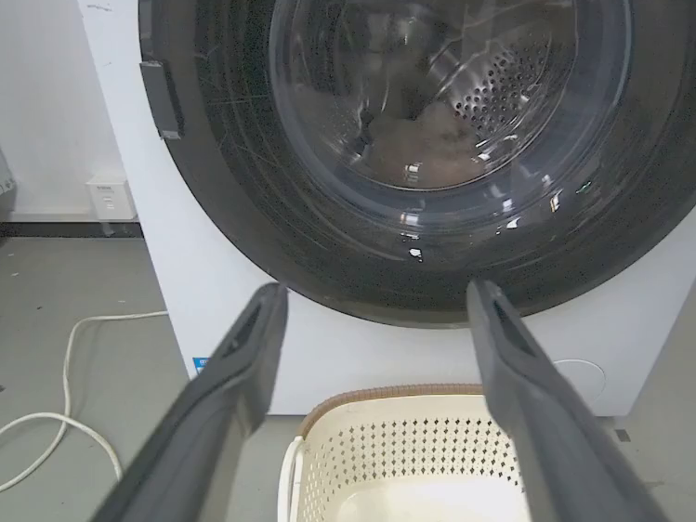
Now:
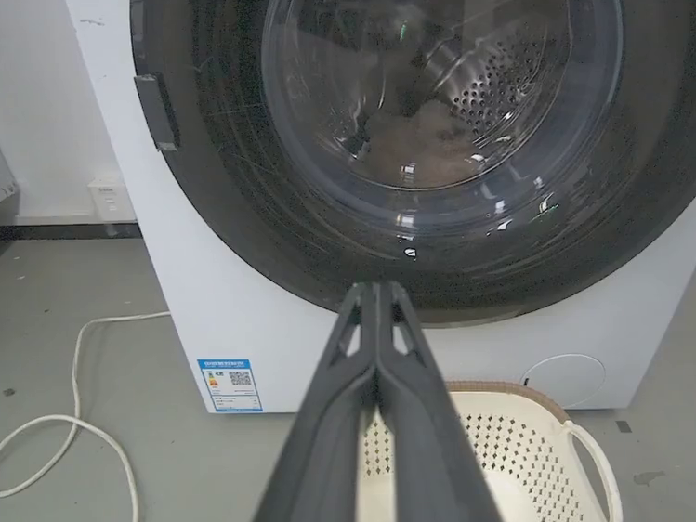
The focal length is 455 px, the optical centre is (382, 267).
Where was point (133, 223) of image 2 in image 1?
[131, 221]
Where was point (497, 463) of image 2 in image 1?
[495, 469]
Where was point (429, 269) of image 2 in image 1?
[433, 270]
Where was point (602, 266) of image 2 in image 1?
[606, 268]
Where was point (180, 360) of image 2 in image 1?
[176, 360]
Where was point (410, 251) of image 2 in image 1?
[414, 250]
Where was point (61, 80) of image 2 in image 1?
[63, 76]
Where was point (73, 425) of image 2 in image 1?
[63, 424]
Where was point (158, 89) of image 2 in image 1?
[163, 76]
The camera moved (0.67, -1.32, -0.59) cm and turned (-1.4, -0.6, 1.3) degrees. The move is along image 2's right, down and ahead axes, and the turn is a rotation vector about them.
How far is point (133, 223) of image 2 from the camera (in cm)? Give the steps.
In image 1: (131, 221)
Lens distortion: small
With the camera's turn undone = (131, 221) rotated by (1.4, 0.6, -1.3) degrees = (135, 216)
Shift in y = 216 − 223 = -7 px, too small to triangulate
Estimated depth ≈ 110.2 cm
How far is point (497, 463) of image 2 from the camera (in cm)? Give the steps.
In image 1: (495, 469)
Lens distortion: small
With the camera's turn undone = (495, 469) rotated by (1.4, 0.6, -1.3) degrees = (503, 454)
Shift in y = 454 − 463 = -9 px, too small to triangulate
Estimated depth ≈ 58.7 cm
